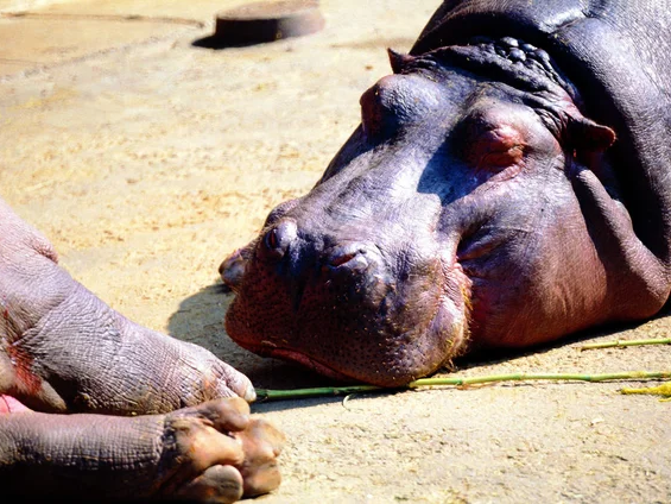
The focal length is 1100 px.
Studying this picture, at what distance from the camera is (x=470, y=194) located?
3.61 metres

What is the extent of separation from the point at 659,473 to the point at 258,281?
1.41m

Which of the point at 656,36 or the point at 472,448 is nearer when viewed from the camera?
the point at 472,448

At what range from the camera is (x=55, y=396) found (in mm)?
2718

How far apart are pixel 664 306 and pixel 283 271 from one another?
5.48 ft

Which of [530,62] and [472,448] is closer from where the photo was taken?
[472,448]

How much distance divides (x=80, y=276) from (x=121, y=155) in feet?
6.19

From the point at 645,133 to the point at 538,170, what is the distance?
45 centimetres

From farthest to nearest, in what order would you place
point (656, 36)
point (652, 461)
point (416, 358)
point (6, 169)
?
point (6, 169) → point (656, 36) → point (416, 358) → point (652, 461)

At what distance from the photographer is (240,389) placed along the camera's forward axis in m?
3.05

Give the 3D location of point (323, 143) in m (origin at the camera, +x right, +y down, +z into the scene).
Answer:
(-0.07, -0.65, 6.54)

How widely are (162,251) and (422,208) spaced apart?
6.52 feet

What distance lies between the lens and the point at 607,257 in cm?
380

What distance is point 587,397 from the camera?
3.29 m

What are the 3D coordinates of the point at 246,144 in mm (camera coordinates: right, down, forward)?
(-542, -655, 6680)

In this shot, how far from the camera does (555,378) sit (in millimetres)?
3468

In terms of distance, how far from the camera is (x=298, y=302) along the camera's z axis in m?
3.45

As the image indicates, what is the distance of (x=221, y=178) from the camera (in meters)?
6.13

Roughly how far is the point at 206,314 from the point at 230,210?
1242 mm

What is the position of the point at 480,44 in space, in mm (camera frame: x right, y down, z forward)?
(535, -766, 4047)

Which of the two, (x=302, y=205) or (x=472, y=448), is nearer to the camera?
(x=472, y=448)

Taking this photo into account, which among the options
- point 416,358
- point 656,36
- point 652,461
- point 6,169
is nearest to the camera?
point 652,461

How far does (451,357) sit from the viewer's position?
3.58 metres
